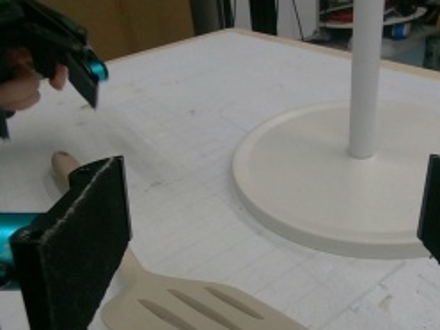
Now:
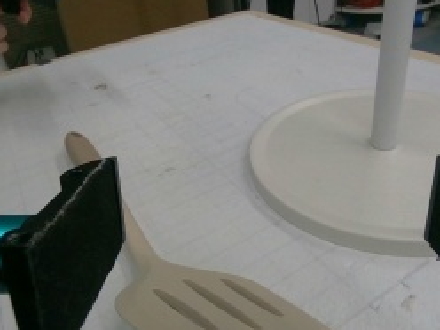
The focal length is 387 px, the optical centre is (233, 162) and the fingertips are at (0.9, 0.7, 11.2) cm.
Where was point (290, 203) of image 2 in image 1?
[271, 212]
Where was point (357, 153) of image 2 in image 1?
[336, 162]
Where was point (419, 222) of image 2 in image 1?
[397, 225]
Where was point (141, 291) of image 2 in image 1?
[127, 302]
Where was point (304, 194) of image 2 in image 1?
[285, 203]
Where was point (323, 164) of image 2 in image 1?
[304, 173]
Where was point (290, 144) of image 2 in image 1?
[272, 156]
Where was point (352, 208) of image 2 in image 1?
[331, 215]
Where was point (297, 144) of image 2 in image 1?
[278, 156]
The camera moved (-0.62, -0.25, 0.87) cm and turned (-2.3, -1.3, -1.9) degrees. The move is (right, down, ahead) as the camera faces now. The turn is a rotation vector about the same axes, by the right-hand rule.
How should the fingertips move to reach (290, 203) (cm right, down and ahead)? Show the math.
Match in image 1: (271, 212)
Lens distortion: small, but the parallax is too slight for a reliable depth
Depth by eye ≈ 25.2 cm
Right of the camera = (x − centre x) × depth ÷ focal length = (290 − 233) × 25.2 ÷ 387 = 3.7 cm
Down from the camera = (y − centre y) × depth ÷ focal length = (203 − 162) × 25.2 ÷ 387 = 2.7 cm
Offset = (right, down, depth) − fingertips = (3.7, 2.7, 25.2) − (0.9, 0.7, 11.2) = (2.8, 2.0, 14.0) cm
Would closing now pinch that exact spot? no
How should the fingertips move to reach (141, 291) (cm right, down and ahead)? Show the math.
Match in image 1: (127, 302)
Lens distortion: small, but the parallax is too slight for a reliable depth
Depth by eye ≈ 18.2 cm
Right of the camera = (x − centre x) × depth ÷ focal length = (141 − 233) × 18.2 ÷ 387 = -4.3 cm
Down from the camera = (y − centre y) × depth ÷ focal length = (291 − 162) × 18.2 ÷ 387 = 6.1 cm
Offset = (right, down, depth) − fingertips = (-4.3, 6.1, 18.2) − (0.9, 0.7, 11.2) = (-5.2, 5.4, 7.0) cm
Would closing now pinch that exact spot? no
